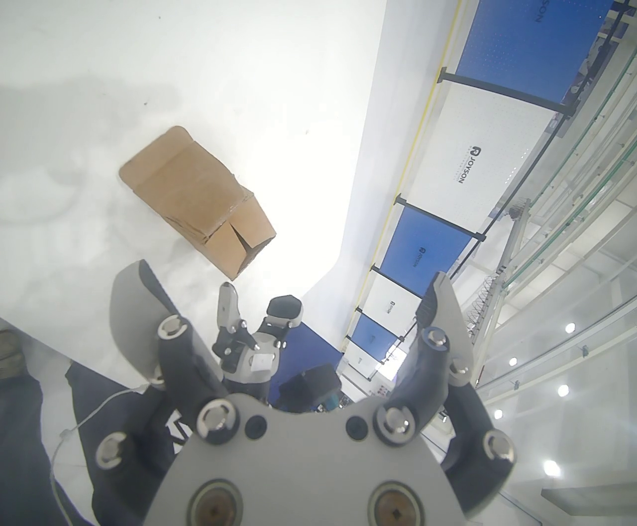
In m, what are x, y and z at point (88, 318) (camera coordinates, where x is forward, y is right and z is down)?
(0.254, -0.247, 0.062)

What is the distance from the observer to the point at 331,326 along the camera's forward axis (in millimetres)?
4497

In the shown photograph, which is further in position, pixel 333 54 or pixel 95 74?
pixel 333 54

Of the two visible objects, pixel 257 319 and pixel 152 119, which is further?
pixel 257 319

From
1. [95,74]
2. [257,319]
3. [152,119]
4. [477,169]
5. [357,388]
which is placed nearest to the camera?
[95,74]

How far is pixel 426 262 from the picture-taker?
11.469 feet

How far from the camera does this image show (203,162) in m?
0.238

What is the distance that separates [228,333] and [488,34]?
3115 mm

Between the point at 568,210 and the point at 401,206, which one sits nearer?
the point at 401,206

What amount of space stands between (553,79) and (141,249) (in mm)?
3055

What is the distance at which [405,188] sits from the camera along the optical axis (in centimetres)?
317.1

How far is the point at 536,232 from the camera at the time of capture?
429.4cm

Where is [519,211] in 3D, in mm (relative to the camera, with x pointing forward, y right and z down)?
(4252, 3909, -948)

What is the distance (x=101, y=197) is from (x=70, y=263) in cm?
7.1

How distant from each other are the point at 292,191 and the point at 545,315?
626.4 cm

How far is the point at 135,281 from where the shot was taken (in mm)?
91

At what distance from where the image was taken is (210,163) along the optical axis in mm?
239

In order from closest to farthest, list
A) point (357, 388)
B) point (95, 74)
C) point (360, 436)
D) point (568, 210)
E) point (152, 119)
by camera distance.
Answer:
point (360, 436), point (95, 74), point (152, 119), point (568, 210), point (357, 388)

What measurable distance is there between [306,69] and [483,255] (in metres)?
5.967

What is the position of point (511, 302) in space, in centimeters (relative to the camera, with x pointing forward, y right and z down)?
(518.1, 455.5, 89.4)

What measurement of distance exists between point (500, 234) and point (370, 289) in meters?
2.845

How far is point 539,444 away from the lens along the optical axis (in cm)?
388.6

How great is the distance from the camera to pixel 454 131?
2.473m
